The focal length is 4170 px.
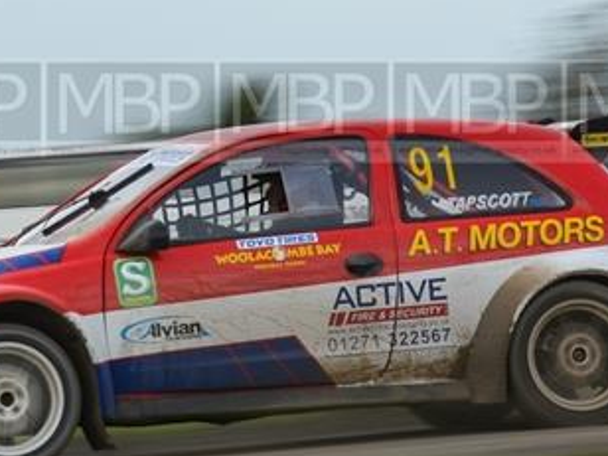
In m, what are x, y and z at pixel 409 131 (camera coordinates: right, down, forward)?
(0.54, -0.50, 21.41)

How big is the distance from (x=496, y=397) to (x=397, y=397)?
56cm

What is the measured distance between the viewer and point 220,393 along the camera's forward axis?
20203mm

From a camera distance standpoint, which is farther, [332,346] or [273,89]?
[273,89]

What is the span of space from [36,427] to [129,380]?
52cm

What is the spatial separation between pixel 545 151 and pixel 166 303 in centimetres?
262

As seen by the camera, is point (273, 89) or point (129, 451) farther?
point (273, 89)

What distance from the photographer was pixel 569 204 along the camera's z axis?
847 inches

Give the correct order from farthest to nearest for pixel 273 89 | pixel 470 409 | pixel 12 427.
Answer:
pixel 273 89, pixel 470 409, pixel 12 427

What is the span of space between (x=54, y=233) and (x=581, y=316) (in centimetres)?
273

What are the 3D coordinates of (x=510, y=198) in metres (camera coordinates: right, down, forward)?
(1.05, -0.15, 21.38)

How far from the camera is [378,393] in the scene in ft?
68.0

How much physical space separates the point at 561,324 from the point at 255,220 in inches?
71.7

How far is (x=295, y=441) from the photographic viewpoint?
22512mm

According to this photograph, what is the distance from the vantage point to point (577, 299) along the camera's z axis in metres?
21.2

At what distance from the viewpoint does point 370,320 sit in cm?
2058

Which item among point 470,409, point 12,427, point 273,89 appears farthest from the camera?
point 273,89

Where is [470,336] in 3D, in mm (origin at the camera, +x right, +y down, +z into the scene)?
(835, 543, 20983)

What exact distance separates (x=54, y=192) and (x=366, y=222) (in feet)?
83.6

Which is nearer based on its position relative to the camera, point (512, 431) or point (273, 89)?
point (512, 431)

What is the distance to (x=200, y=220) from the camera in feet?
67.1

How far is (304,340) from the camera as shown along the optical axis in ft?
66.9

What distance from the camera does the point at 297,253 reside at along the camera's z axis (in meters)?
20.5
